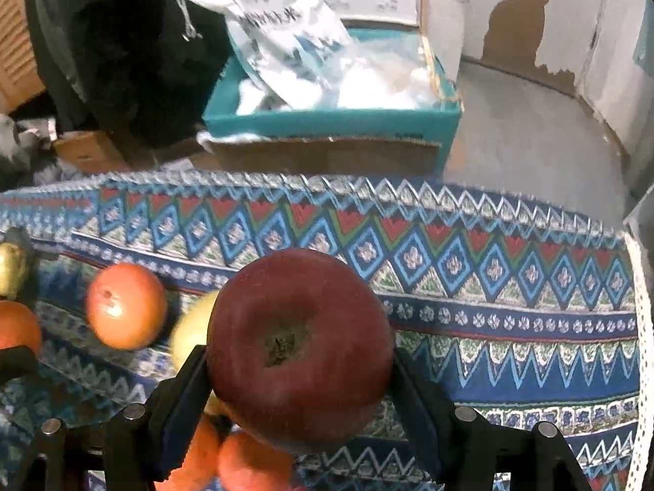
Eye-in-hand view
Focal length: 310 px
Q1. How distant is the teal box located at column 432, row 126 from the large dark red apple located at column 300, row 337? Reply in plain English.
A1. The straight-line distance between the large dark red apple located at column 300, row 337 and the teal box located at column 432, row 126 is 37.2 cm.

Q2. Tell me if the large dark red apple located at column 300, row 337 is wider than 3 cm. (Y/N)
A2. Y.

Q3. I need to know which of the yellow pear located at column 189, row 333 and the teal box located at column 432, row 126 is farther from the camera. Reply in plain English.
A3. Of the yellow pear located at column 189, row 333 and the teal box located at column 432, row 126, the more distant from the viewpoint is the teal box.

